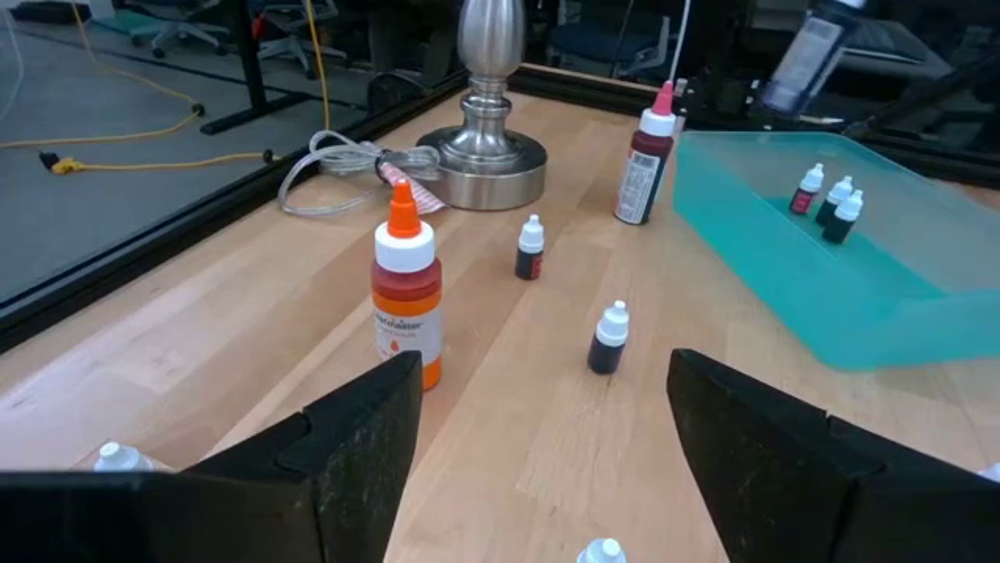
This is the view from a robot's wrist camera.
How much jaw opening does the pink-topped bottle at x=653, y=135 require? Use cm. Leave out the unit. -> 3.2
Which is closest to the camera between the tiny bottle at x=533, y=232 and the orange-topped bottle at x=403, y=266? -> orange-topped bottle
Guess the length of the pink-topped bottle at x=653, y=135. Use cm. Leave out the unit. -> 12.0
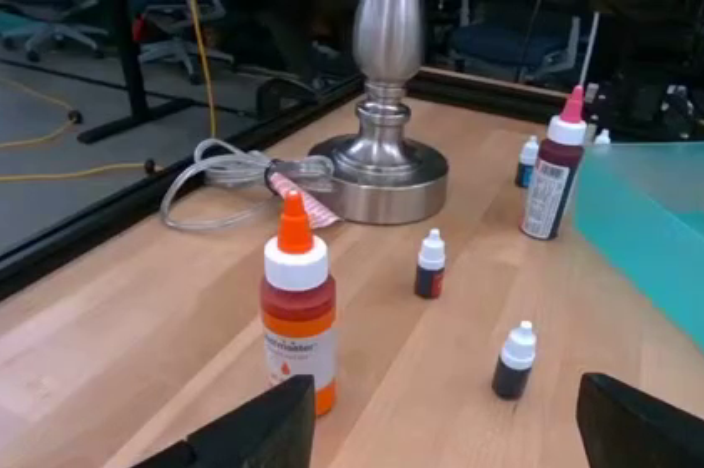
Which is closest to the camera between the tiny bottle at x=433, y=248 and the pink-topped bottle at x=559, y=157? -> tiny bottle
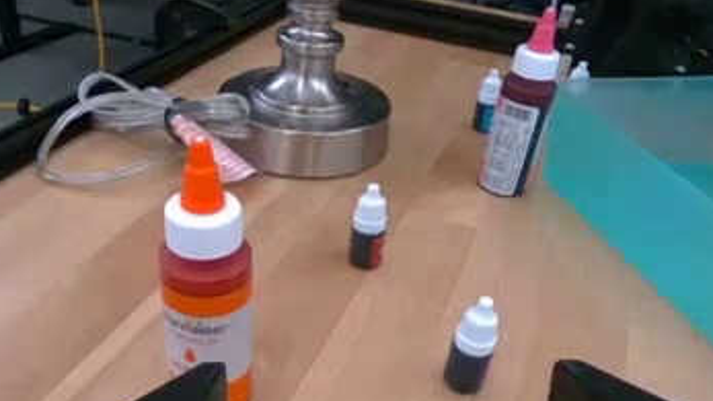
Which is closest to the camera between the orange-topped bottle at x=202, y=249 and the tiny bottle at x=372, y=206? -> orange-topped bottle
